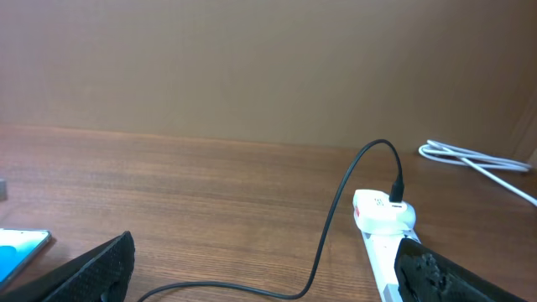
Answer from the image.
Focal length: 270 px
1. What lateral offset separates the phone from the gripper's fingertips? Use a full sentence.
The lateral offset of the phone from the gripper fingertips is 0.289 meters to the left.
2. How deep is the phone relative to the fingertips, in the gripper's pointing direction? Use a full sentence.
Along the tool axis, the phone sits beyond the tool tip by 0.172 meters.
